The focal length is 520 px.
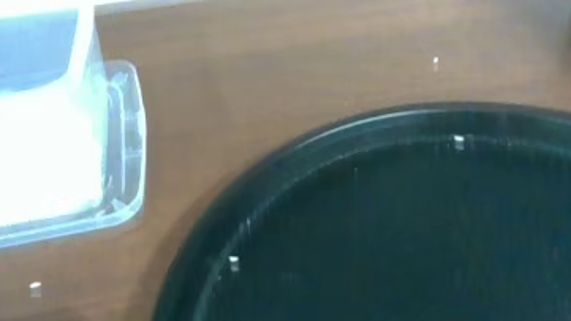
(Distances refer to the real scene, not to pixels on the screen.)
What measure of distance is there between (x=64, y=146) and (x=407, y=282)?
21.6 cm

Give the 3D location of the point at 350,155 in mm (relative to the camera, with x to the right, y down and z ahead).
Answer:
(43, -3, 359)

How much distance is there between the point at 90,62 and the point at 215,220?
11.9cm

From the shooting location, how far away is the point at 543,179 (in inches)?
13.44

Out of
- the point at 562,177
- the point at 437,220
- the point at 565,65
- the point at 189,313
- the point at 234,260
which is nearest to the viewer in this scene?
the point at 189,313

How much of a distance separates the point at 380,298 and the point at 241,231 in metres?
0.089

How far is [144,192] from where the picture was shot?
34.2 centimetres

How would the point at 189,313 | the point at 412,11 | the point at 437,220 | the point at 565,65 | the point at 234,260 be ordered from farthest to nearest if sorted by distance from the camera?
1. the point at 412,11
2. the point at 565,65
3. the point at 437,220
4. the point at 234,260
5. the point at 189,313

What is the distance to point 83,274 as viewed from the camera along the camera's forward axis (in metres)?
0.292

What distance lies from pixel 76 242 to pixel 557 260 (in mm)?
281

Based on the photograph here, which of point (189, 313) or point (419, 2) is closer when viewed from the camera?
point (189, 313)

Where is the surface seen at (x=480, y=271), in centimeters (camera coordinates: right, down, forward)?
(10.6, 6.1, 28.9)

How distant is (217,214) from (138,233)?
55 millimetres

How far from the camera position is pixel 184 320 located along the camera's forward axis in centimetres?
25.9

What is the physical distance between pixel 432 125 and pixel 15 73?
34.3 centimetres

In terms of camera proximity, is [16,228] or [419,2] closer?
[16,228]

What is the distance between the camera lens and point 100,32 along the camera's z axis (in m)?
0.517

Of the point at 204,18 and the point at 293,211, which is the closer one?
the point at 293,211

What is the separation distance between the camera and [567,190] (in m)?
0.334

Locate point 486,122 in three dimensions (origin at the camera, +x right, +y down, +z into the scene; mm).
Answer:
(138, -26, 369)

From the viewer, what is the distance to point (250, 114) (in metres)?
0.406

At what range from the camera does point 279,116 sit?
0.404m

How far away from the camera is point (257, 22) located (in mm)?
521
